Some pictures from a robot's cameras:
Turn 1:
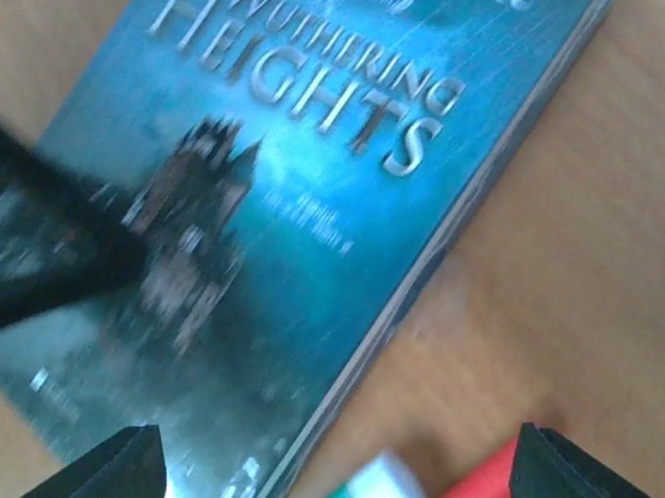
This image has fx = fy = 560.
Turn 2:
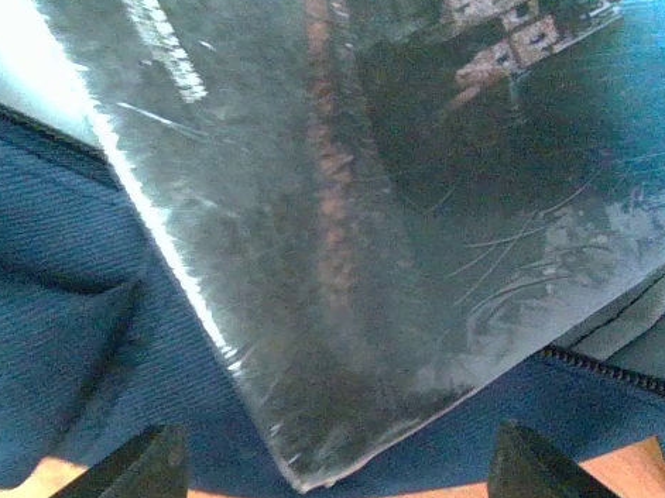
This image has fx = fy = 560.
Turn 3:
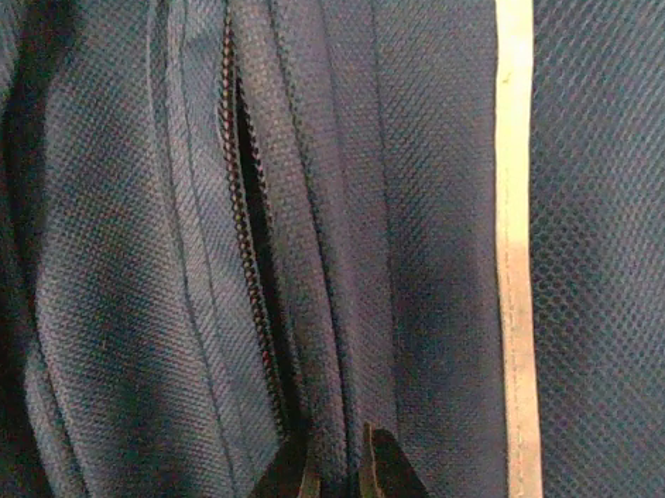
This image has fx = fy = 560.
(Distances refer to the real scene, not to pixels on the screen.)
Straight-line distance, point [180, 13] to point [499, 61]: 2 inches.
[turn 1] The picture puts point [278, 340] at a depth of 6 inches.
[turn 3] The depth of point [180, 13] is 4 inches.
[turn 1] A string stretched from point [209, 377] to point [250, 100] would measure 4 inches.
